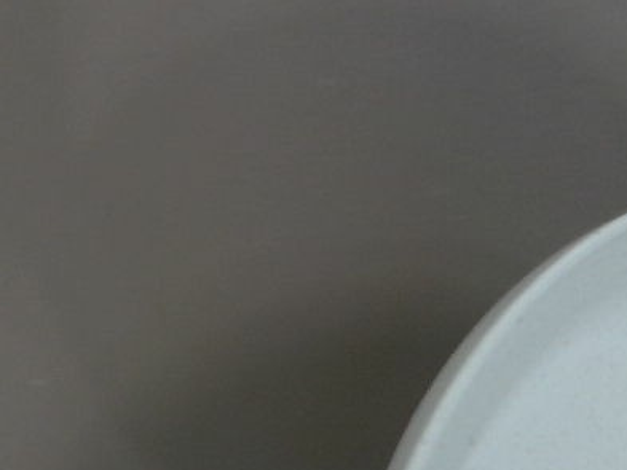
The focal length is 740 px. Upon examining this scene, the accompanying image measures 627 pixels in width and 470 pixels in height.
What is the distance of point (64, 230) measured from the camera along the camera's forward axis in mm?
219

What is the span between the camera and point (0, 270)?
21.6 cm

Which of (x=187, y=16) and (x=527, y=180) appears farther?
(x=527, y=180)

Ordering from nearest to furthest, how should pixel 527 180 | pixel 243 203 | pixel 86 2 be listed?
pixel 86 2 → pixel 243 203 → pixel 527 180

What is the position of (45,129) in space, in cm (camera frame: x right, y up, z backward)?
(-7.7, 3.0, -21.3)

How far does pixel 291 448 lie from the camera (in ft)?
0.828

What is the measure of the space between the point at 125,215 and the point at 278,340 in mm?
64

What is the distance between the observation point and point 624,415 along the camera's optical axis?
0.195m

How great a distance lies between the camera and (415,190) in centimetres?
24.7

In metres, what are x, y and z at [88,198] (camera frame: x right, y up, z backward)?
(-0.067, 0.011, -0.220)

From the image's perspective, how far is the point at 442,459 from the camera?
0.554 feet

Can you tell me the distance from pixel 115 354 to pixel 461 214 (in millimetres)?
123

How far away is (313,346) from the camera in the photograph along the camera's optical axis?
248 millimetres

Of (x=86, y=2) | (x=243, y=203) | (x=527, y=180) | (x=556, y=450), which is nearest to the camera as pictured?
(x=556, y=450)

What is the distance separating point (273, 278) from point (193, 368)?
39 mm

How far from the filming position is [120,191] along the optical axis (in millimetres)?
222

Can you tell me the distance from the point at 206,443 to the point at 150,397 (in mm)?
26

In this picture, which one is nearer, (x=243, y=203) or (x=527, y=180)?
(x=243, y=203)

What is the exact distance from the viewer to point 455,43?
24.1 cm

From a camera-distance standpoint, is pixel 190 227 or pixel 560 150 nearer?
pixel 190 227

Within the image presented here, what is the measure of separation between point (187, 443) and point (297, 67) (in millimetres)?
126

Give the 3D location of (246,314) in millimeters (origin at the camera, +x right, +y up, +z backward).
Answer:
(-22, -26, -238)

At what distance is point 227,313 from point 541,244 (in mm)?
113
